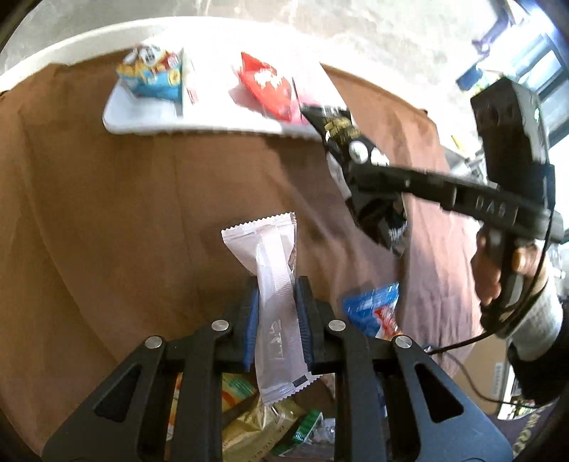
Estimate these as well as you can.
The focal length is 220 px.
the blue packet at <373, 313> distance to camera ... 19.6 cm
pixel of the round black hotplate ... not found
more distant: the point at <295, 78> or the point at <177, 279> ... the point at <295, 78>
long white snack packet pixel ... <271, 269>
